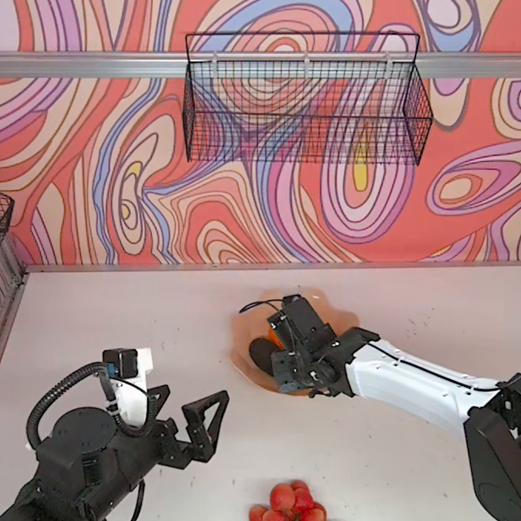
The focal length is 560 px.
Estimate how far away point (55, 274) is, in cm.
126.4
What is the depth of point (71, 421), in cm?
53.5
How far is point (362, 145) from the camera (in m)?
1.06
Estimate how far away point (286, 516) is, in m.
0.82
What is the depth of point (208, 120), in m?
1.03
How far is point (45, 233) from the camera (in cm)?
120.9
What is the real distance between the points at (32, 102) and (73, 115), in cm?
7.0
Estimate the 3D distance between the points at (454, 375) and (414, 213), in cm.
66.3
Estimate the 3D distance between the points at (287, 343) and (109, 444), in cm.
32.2
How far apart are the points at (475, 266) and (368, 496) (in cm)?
63.6
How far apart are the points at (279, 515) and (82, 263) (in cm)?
74.8
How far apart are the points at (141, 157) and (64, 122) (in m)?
0.15
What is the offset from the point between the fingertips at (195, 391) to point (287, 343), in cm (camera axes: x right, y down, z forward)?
12.0, -5.8, 6.7
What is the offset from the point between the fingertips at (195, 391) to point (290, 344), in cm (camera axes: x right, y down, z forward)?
12.4, -5.6, 6.5
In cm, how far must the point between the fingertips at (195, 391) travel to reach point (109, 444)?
19.9
